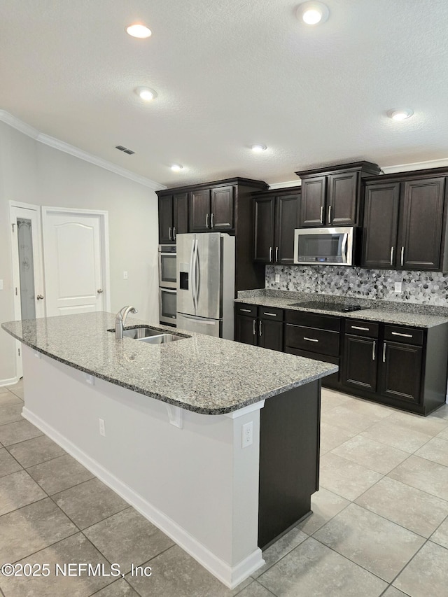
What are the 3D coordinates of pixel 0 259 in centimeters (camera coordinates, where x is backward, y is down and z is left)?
(-440, -42, 237)

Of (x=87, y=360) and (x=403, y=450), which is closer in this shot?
(x=87, y=360)

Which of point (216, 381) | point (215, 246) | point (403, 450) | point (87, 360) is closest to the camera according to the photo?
point (216, 381)

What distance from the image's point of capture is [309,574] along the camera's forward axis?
1.92 metres

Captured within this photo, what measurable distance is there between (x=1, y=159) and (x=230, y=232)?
267cm

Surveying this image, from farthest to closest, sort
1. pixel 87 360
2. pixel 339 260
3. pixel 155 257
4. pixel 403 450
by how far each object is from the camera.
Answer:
pixel 155 257, pixel 339 260, pixel 403 450, pixel 87 360

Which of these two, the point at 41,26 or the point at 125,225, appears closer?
the point at 41,26

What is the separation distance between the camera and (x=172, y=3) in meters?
2.30

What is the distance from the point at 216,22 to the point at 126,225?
3.82 m

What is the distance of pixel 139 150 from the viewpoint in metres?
4.92

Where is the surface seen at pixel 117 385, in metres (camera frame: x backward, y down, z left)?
(-2.21, 0.46, 0.57)

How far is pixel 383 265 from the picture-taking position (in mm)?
4113

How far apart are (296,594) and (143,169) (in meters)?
5.07

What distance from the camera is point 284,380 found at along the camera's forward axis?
6.59ft

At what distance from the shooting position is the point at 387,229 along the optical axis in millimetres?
4062

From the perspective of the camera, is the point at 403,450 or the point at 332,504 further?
the point at 403,450

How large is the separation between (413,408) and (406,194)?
1995mm

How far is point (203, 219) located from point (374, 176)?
2.33m

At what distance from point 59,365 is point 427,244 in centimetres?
333

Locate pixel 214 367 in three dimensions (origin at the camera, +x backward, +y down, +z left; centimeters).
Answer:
(-225, 37, 5)

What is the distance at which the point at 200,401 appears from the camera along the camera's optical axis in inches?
67.7

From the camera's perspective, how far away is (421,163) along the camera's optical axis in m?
4.09

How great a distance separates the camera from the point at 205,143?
4.35 meters
